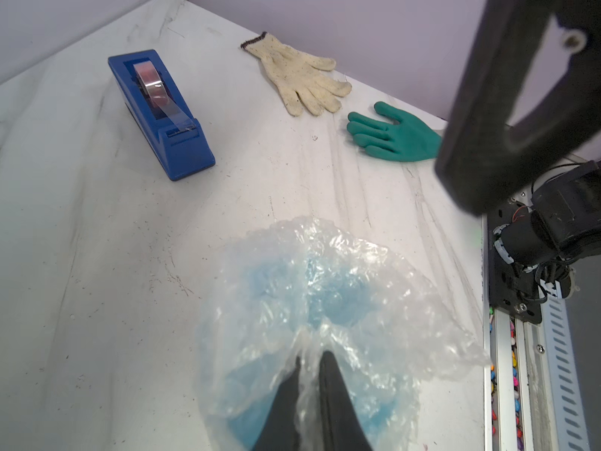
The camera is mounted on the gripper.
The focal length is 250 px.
distance camera point 139,203
[centimeters] Answer in a sentence.
Along the camera's viewing axis, point 139,203 is 32.0 centimetres out.
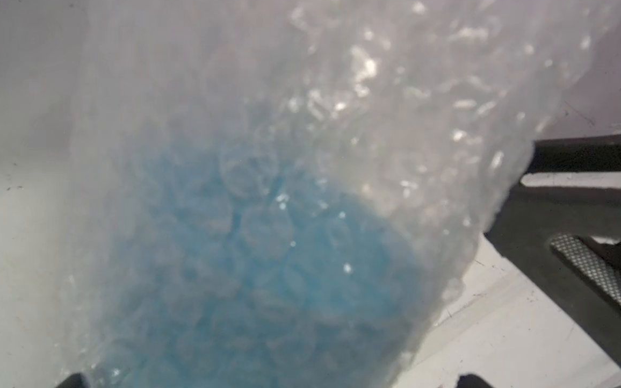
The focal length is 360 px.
distance camera point 52,269
[centimeters] Answer in a sentence.
Along the camera's viewing axis, point 52,269 is 14.0 centimetres out.
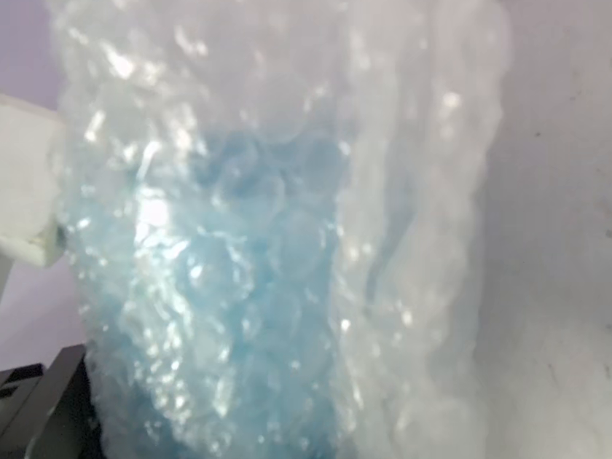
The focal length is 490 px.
distance camera point 14,132
[centimeters] Answer in a sentence.
Along the camera's viewing axis, point 14,132 is 10.7 centimetres out.
